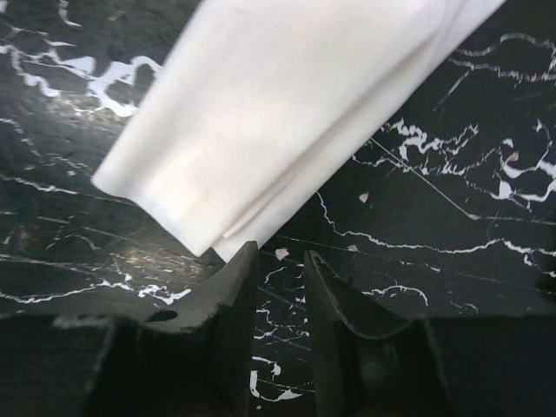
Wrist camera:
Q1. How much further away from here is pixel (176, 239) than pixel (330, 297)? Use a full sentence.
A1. The additional distance from the camera to pixel (176, 239), beyond pixel (330, 297), is 2.9in.

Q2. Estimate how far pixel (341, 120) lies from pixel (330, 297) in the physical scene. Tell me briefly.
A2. Measured point to point, pixel (330, 297) and pixel (341, 120) are 3.3in apart.

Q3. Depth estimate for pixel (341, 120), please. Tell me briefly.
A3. Pixel (341, 120) is at a depth of 5.7in.

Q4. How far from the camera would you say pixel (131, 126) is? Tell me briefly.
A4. The camera depth at pixel (131, 126) is 5.6in.

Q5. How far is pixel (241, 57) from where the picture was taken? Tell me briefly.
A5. The range from the camera to pixel (241, 57) is 5.4in.

